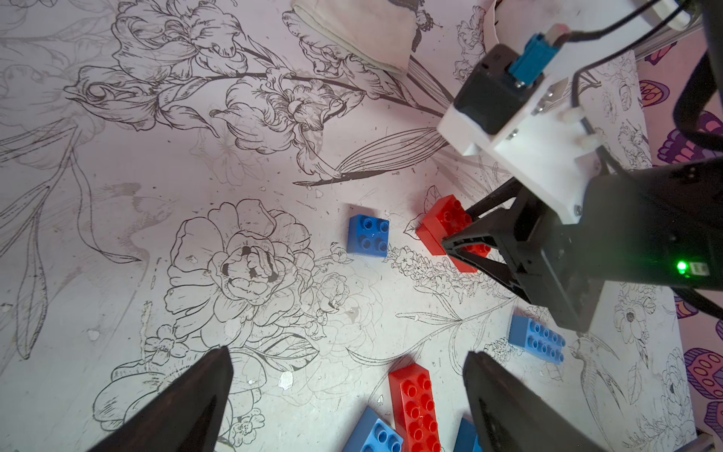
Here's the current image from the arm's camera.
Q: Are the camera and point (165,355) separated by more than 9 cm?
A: yep
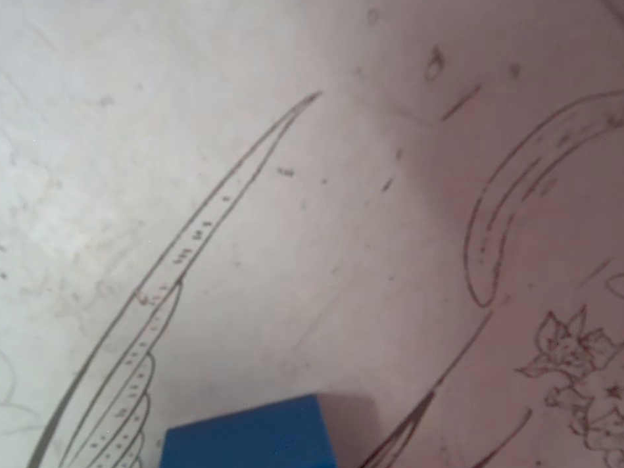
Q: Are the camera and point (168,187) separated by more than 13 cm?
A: nope
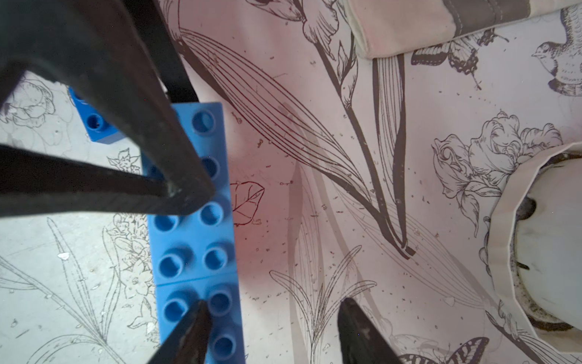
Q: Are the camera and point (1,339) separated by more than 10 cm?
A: yep
